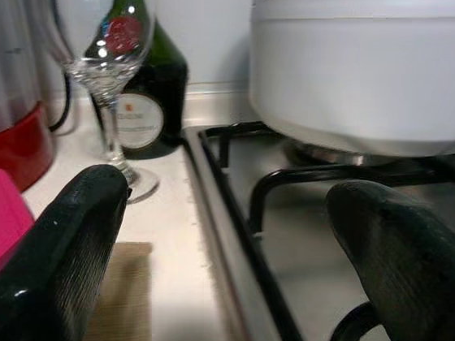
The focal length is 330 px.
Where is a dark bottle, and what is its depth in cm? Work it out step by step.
Position in the image: (152, 97)
Edge pixels: (145, 158), (160, 25)
Span in the image = √((160 − 145)² + (158 − 25)²) = 134 px
True span ≈ 12.4 cm
Depth = focal length × true span ÷ span in the image = 330 × 12.4 ÷ 134 = 30.5 cm
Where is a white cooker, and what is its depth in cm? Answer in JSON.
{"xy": [358, 50], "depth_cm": 17.7}
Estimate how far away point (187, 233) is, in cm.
20.7
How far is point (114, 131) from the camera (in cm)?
25.3
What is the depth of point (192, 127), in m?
0.38
